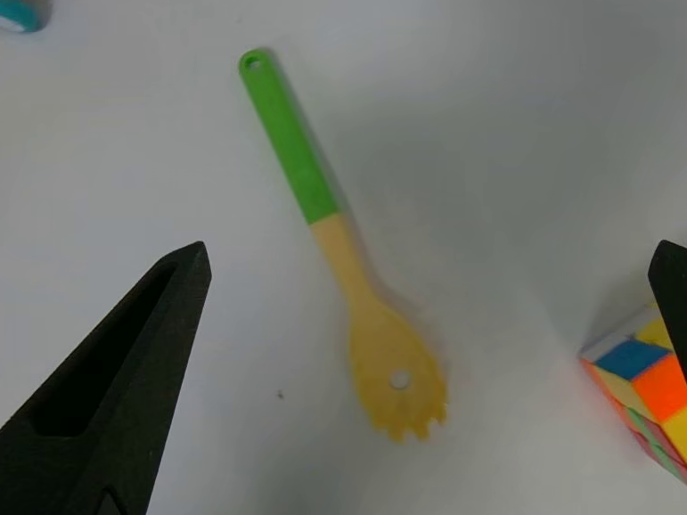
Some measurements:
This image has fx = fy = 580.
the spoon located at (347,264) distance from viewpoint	9.6 in
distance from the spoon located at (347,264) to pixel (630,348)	4.6 in
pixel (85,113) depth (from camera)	10.4 in
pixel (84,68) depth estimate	10.5 in
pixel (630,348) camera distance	8.6 in
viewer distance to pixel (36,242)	10.5 in
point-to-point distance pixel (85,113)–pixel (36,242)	2.4 in
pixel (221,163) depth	10.2 in
